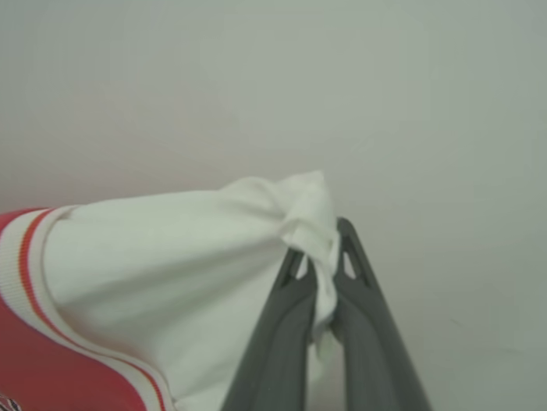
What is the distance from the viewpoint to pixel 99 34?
24.9cm

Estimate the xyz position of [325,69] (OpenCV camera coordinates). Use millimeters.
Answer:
(32, -84, 233)

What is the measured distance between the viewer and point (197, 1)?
0.23 m

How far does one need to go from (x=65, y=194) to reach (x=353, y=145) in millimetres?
228

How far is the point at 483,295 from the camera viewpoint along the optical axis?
0.959ft

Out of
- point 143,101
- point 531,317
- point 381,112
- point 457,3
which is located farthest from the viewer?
point 531,317

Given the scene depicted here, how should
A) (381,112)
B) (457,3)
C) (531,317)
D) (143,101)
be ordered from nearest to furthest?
(457,3) < (381,112) < (143,101) < (531,317)

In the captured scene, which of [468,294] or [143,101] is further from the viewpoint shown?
[468,294]

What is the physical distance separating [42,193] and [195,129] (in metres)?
0.15

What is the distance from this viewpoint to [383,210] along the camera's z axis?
27.2cm

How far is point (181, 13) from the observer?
234 mm

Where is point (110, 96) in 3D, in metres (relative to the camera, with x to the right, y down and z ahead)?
(-0.108, -0.073, 0.269)

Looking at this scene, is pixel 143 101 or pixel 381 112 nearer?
pixel 381 112

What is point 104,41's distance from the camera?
0.25 meters

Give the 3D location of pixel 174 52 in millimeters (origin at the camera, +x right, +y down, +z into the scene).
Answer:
(-61, -95, 246)

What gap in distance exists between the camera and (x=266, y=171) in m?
0.27

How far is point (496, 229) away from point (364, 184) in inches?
4.13

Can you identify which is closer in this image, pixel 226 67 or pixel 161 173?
pixel 226 67

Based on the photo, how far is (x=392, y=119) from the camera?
240 millimetres

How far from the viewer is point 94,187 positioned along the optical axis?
309 mm

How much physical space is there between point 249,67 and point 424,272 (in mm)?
200

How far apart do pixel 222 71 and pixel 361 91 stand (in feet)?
0.29

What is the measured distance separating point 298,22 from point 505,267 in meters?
0.23
